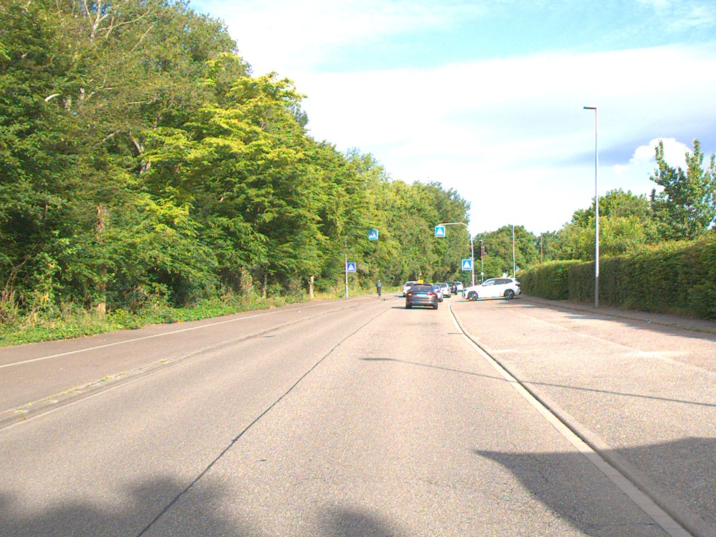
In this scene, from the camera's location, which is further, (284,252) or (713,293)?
(284,252)

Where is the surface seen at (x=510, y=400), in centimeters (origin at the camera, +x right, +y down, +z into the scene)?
(200, 165, 1152)

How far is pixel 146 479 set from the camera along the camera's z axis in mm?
7495

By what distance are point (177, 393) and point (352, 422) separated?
467cm

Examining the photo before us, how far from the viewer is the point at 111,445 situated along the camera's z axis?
935 centimetres

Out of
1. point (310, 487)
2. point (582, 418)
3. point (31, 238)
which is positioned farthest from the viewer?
point (31, 238)

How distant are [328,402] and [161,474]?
4211 millimetres

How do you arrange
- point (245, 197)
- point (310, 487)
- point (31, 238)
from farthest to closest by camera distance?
point (245, 197), point (31, 238), point (310, 487)

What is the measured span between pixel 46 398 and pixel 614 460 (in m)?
8.73

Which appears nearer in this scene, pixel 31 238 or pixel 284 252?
pixel 31 238

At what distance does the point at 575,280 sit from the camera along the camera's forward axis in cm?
5019

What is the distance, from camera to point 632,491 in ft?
21.9

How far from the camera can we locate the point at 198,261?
36872 millimetres

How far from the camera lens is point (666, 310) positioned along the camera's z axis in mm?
30015

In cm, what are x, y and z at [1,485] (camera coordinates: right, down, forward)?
(-301, 175, 765)

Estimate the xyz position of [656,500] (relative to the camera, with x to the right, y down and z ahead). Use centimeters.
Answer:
(217, 162, 633)

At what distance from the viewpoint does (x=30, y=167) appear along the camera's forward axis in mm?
22775

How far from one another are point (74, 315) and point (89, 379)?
44.9 feet

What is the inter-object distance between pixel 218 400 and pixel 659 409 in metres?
6.01

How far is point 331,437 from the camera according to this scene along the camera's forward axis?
9.02 m

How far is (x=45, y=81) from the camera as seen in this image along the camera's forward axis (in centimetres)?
2109

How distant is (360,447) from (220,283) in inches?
1509

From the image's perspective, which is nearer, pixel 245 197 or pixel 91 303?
pixel 91 303
